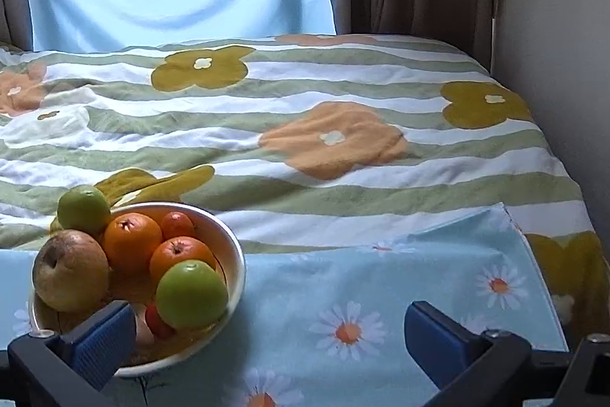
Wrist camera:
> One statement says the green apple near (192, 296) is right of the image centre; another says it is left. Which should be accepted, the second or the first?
The second.
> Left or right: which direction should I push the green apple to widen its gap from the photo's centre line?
Left.
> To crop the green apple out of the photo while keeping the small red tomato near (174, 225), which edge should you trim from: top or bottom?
Bottom.
